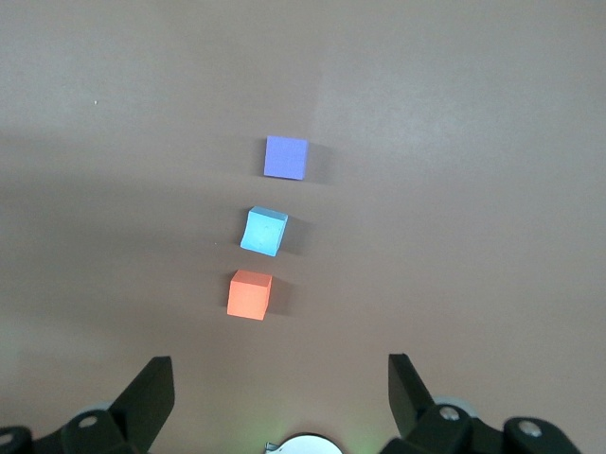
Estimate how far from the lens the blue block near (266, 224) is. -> 587 mm
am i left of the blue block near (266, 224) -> No
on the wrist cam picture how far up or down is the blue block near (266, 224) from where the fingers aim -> Up by 17 mm
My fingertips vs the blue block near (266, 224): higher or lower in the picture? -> Lower
